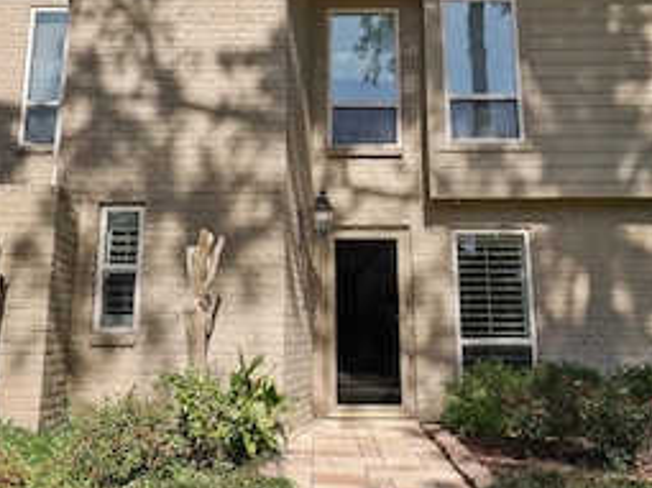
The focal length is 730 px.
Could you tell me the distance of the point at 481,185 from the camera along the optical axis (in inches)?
362

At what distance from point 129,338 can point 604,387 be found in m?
4.69

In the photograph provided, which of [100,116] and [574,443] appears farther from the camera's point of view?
[100,116]

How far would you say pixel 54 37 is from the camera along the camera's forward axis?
9403 mm

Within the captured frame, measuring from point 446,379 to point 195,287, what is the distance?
157 inches

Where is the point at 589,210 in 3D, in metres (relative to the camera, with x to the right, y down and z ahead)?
(3.33, -0.47, 9.47)

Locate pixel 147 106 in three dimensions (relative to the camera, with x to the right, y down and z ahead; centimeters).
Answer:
(-209, -162, 828)

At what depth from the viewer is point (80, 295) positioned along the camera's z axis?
26.1 feet

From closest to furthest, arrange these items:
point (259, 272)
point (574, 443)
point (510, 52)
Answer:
point (574, 443) → point (259, 272) → point (510, 52)

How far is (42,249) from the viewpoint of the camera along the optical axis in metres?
7.41

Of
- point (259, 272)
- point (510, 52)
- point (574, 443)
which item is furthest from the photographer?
point (510, 52)

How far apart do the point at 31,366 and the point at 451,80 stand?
5990 mm

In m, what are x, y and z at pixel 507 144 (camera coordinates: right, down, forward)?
(2.28, -1.30, 9.25)

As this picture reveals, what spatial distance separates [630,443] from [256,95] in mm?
4986

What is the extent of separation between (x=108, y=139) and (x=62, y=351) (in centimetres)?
237

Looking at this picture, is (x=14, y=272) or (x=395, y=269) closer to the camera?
(x=14, y=272)

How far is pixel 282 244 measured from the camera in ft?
26.2

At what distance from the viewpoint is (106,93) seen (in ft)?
27.2

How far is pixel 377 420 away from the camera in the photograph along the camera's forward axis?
369 inches

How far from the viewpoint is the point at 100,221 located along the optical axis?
26.6 feet

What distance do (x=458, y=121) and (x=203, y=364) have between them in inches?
190

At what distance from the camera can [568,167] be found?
9.22 m

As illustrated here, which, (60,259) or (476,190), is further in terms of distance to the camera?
(476,190)
